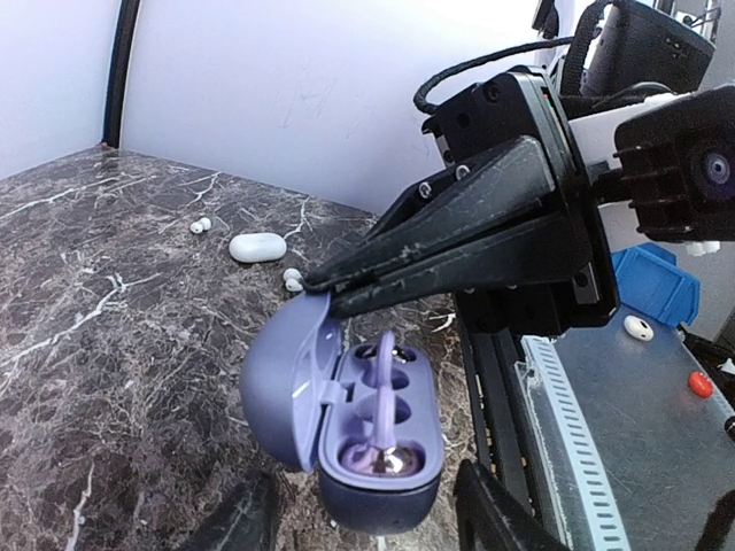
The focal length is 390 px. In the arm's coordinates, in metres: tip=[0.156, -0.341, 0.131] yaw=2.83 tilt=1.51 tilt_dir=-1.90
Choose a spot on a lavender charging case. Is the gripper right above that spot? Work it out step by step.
Lavender charging case: pixel (307, 395)
Going straight down, the gripper lands at: (367, 486)
Error right in the image ≈ -0.020 m
Error up in the image ≈ 0.003 m
Image right, in the arm's axes = (cos(yaw), sin(yaw)) = (cos(2.83), sin(2.83)) = (-0.952, 0.307)
Image up, in the arm's axes = (-sin(yaw), cos(yaw)) = (-0.307, -0.952)
Move = error right * image right + error up * image up = -0.020 * (-0.952, 0.307) + 0.003 * (-0.307, -0.952) = (0.018, -0.009) m
Target = tip + move = (0.156, -0.341) + (0.018, -0.009) = (0.174, -0.350) m
Distance to move = sqrt(0.018^2 + (-0.009)^2) = 0.02012 m
Lined up (within 0.02 m)? 0.02012 >= 0.02, so no
